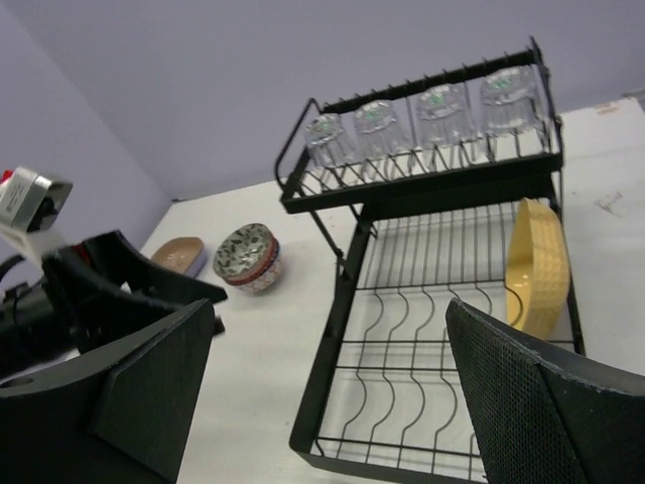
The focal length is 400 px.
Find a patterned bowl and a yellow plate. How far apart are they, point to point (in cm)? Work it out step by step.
Patterned bowl: pixel (245, 251), depth ≈ 73.2 cm
Yellow plate: pixel (538, 261), depth ≈ 33.9 cm
Difference across the image ≈ 33.6 cm
Depth difference = 73.2 - 33.9 = 39.3 cm
Total distance = √(difference across the image² + depth difference²) = √(33.6² + 39.3²) = 51.7 cm
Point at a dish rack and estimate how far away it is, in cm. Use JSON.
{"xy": [384, 412], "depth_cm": 45.8}
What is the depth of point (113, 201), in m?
1.017
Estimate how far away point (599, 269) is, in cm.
48.2
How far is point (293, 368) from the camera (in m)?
0.571
